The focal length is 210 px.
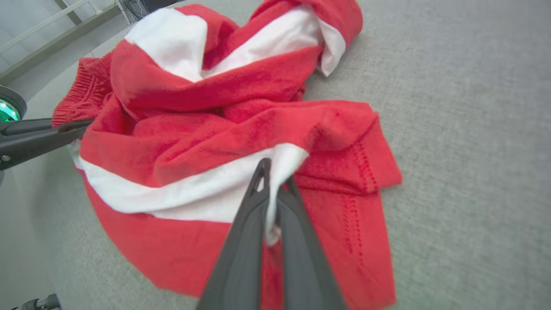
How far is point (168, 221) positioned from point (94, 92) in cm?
15.0

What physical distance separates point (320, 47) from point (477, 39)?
5.00 inches

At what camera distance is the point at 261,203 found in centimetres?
7.8

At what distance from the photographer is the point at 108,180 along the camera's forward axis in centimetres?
12.2

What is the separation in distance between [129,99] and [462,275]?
0.606 ft

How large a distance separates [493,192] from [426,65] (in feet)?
0.319

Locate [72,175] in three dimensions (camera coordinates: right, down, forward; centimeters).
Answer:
(-18.1, 2.1, 18.3)

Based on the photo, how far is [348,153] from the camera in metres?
0.103

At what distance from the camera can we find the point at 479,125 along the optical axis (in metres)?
0.110

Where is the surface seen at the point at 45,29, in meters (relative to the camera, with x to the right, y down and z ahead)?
(-2.413, -1.291, 2.075)

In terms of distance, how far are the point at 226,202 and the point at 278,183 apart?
3.2 cm

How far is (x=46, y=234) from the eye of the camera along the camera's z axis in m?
0.152

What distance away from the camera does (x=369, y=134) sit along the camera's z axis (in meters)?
0.106

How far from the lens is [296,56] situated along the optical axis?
0.404 ft

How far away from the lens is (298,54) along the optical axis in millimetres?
124

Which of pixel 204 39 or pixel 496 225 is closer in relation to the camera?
pixel 496 225

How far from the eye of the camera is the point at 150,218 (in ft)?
0.367

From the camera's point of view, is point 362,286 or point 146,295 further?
point 146,295

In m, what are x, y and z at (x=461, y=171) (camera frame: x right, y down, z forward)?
(0.089, 0.009, 0.098)

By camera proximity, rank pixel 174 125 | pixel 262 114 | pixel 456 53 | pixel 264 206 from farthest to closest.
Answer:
pixel 456 53, pixel 174 125, pixel 262 114, pixel 264 206

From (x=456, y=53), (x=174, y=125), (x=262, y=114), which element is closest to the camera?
(x=262, y=114)

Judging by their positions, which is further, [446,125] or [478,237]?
[446,125]

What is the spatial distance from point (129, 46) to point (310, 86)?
0.118m
